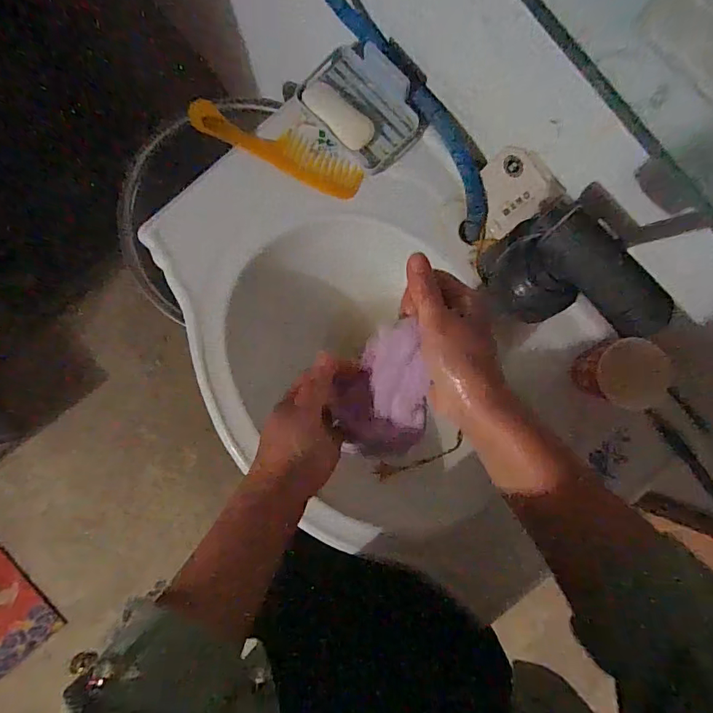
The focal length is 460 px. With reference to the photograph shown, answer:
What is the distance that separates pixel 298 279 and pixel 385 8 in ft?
0.965

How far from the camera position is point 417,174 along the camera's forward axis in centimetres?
51.8

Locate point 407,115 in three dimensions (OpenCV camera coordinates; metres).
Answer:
(0.056, -0.262, 0.504)

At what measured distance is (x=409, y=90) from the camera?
500 mm

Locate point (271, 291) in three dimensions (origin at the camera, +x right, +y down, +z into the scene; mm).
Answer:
(-99, -75, 537)

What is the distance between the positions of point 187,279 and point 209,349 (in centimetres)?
8.1

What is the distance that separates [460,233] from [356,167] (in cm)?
13.9

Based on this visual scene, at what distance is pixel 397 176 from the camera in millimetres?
521

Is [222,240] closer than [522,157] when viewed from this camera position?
No

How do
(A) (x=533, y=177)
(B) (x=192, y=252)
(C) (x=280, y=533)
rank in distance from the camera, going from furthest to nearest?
(B) (x=192, y=252) > (A) (x=533, y=177) > (C) (x=280, y=533)

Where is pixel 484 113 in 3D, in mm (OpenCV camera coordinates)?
(130, -248, 472)

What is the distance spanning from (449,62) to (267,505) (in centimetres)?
46.3

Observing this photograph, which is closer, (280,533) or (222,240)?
(280,533)

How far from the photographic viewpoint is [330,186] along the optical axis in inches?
20.74

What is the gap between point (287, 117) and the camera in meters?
0.523

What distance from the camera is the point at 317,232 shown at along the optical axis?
0.538 metres

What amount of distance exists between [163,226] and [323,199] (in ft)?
0.587

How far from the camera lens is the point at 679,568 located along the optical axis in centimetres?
29.9

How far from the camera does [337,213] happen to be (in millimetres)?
535

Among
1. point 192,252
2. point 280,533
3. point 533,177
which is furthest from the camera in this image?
point 192,252

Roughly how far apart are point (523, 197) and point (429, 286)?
0.210m

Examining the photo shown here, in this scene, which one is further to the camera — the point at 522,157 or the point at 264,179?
the point at 264,179

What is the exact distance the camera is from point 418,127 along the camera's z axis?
50.3 cm
